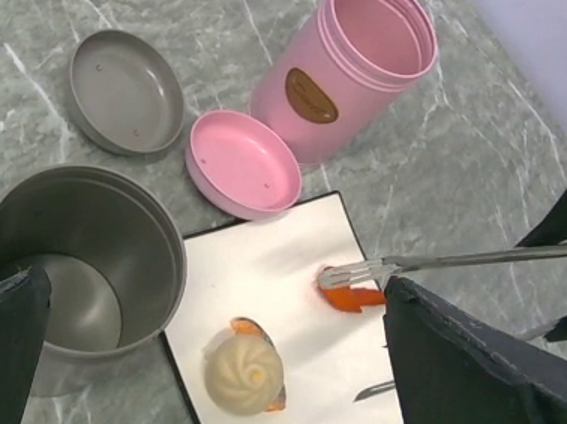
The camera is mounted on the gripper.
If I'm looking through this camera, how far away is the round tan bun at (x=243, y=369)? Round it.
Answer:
Estimated at 42 cm.
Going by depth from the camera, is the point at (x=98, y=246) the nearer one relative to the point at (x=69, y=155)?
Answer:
yep
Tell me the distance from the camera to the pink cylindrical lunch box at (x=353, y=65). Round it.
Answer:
About 46 cm from the camera.
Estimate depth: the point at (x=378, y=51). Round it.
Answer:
Looks like 55 cm.
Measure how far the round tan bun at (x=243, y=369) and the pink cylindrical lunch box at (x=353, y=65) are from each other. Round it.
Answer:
Approximately 25 cm.
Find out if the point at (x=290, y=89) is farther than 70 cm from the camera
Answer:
nope
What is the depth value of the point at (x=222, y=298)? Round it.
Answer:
Close to 48 cm.
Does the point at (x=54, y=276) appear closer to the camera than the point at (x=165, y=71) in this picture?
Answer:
yep
